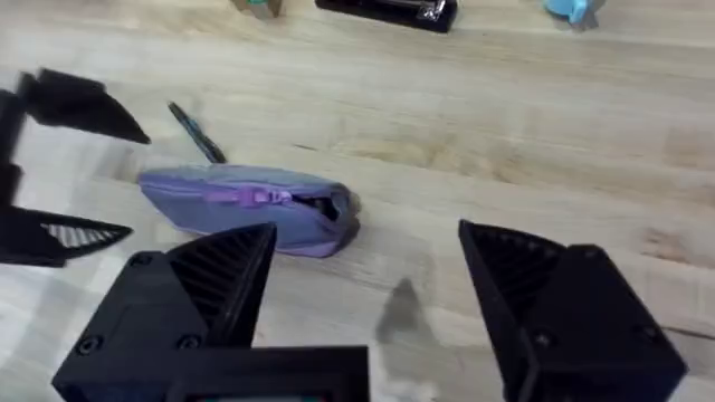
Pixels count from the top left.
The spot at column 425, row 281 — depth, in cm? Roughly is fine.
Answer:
40
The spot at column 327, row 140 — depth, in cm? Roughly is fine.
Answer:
48
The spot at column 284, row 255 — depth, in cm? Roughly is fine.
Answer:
45
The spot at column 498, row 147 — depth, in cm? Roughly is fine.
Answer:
43
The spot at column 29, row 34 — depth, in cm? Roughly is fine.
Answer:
67
